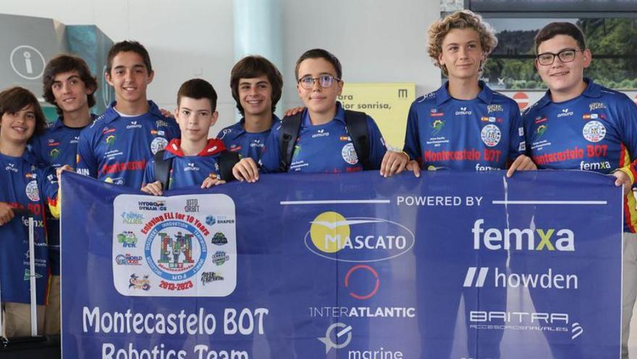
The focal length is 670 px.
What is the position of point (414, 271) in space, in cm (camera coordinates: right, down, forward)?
(49, 47, 344)

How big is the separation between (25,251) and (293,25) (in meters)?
5.77

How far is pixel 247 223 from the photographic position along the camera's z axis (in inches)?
139

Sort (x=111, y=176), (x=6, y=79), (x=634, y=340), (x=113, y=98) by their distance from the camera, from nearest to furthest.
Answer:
(x=111, y=176)
(x=634, y=340)
(x=6, y=79)
(x=113, y=98)

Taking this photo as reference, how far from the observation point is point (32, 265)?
375cm

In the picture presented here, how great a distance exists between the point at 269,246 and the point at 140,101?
1343mm

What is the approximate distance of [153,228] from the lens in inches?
140

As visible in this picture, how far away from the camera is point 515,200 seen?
341 centimetres

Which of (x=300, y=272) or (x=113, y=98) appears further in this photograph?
(x=113, y=98)

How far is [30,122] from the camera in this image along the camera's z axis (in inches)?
161

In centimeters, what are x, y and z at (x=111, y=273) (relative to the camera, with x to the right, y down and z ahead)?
(-109, 49, 353)

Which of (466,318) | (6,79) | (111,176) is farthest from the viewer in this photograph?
(6,79)

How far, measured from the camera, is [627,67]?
9.02m

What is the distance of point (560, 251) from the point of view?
11.1 feet

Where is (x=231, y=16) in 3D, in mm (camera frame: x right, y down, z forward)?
(-1171, -2186, 9008)

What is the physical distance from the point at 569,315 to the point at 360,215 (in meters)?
1.15

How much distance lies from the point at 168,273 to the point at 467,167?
1716 millimetres

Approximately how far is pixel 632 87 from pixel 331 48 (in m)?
4.07

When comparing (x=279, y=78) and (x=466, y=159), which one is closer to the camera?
(x=466, y=159)

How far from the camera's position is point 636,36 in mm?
8938

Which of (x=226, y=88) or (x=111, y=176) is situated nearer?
(x=111, y=176)

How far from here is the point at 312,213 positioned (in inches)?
138

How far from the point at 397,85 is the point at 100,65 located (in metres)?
3.77
